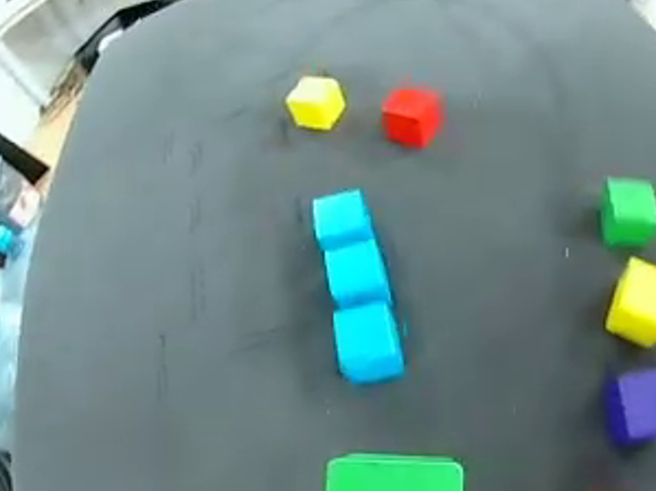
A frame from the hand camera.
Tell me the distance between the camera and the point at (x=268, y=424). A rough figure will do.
25 cm
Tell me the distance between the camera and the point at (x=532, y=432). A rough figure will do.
21 cm
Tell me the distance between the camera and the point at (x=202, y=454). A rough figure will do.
26 cm
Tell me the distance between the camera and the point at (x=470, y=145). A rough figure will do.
32 cm
